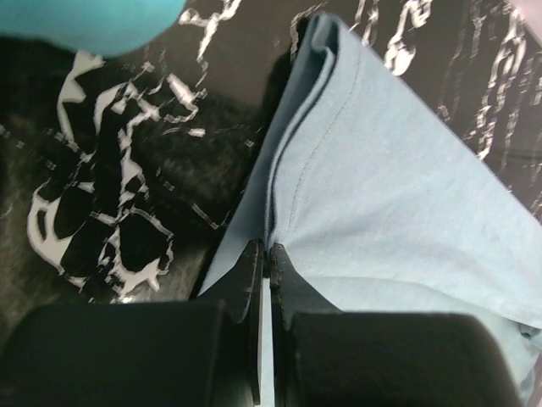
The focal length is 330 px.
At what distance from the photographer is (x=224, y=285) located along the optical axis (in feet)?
0.302

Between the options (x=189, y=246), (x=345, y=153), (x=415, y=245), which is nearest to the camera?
(x=189, y=246)

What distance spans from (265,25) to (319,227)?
9.7 centimetres

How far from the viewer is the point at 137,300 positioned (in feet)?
0.453

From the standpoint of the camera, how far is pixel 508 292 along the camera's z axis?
0.326 metres

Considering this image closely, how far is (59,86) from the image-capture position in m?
0.105

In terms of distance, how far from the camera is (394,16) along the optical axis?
0.180 meters

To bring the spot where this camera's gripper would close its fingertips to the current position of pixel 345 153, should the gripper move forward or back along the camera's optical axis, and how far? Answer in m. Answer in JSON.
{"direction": "forward", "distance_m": 0.024}

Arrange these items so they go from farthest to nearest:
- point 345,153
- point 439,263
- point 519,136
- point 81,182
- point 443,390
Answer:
1. point 519,136
2. point 439,263
3. point 345,153
4. point 81,182
5. point 443,390

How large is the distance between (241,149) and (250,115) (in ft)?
0.050

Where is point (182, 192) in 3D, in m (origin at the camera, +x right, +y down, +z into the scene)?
(-0.037, -0.006, 0.137)

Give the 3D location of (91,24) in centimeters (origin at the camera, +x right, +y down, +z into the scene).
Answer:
(-3.8, -3.9, 6.9)

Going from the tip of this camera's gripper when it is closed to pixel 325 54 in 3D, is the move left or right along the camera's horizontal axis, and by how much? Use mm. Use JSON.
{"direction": "right", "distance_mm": 26}

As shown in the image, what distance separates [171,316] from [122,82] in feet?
0.350

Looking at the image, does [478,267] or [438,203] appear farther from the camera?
[478,267]

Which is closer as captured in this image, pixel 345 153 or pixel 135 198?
pixel 135 198

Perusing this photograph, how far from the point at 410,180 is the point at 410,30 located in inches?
3.45

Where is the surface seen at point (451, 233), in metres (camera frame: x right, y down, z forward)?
(0.134, 0.020, 0.245)

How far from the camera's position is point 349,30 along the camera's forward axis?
0.165m

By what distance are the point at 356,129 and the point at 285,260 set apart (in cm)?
9.2

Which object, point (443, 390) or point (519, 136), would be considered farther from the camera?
point (519, 136)

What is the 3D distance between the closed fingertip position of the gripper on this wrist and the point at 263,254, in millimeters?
21

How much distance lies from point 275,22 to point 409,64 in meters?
0.098

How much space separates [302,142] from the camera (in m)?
0.155

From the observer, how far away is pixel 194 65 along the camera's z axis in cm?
12.7

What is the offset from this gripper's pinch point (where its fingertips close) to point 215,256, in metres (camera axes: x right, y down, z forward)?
(-0.024, 0.004, 0.003)

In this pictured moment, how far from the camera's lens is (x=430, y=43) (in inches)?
8.00
